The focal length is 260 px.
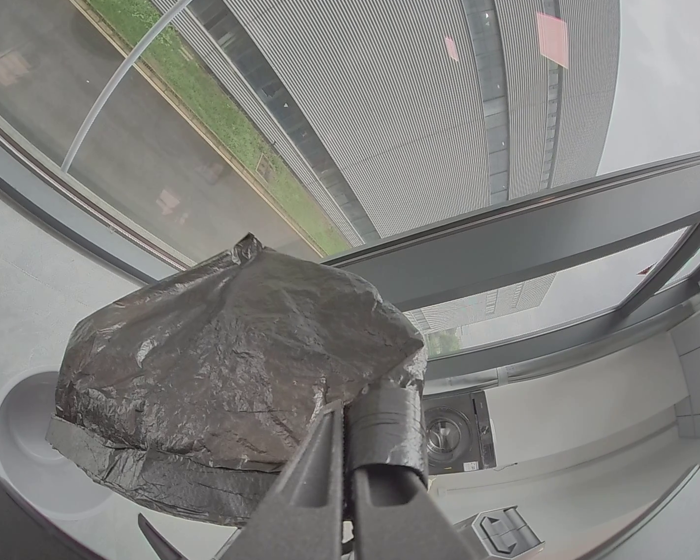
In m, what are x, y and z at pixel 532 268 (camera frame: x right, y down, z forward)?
(0.393, -0.023, 0.480)

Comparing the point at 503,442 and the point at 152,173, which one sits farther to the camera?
the point at 503,442

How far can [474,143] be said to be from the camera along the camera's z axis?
421 mm

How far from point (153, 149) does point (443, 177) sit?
569 millimetres

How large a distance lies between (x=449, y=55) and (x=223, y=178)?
450 millimetres

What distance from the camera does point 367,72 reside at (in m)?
0.31

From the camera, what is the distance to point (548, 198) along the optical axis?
1.669 feet

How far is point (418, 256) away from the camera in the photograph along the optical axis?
598mm

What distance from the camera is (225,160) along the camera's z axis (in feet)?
1.35

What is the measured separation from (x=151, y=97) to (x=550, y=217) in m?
0.83

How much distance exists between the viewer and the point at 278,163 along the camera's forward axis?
435mm

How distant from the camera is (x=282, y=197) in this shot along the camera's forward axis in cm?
50.7

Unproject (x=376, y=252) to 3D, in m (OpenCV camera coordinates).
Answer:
(0.068, -0.071, 0.651)

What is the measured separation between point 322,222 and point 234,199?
0.20 m

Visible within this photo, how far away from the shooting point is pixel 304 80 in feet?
1.03

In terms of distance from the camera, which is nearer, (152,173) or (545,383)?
(152,173)

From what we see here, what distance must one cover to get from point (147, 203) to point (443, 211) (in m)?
0.68

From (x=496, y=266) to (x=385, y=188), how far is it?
0.29 metres

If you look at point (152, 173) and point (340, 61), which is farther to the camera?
point (152, 173)

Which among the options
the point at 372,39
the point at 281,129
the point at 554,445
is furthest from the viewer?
the point at 554,445

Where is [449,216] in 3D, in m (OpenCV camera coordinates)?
(0.240, -0.152, 0.582)

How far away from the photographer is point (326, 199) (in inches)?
20.44

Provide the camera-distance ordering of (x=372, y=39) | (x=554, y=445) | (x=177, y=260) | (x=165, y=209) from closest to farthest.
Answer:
(x=372, y=39) → (x=165, y=209) → (x=177, y=260) → (x=554, y=445)
